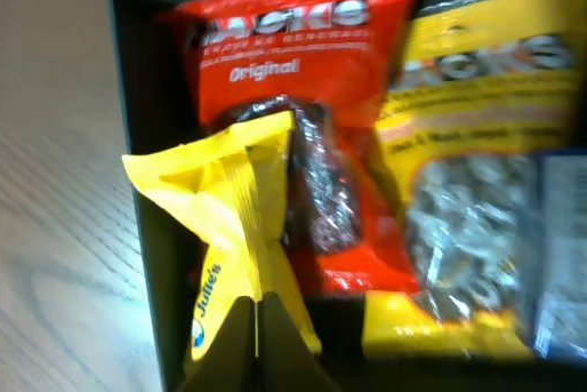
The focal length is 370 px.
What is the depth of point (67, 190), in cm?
24.8
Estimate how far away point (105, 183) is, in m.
0.241
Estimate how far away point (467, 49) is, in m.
0.171
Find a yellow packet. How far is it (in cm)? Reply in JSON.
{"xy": [194, 173], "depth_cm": 14.2}
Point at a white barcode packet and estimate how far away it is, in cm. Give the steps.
Position in the image: (580, 334)
Endpoints: (579, 152), (579, 360)
Apparent span = 360 - 152 = 208 px
Actual span: about 7.7 cm
Depth = focal length * actual span / apparent span = 370 * 7.7 / 208 = 13.7 cm
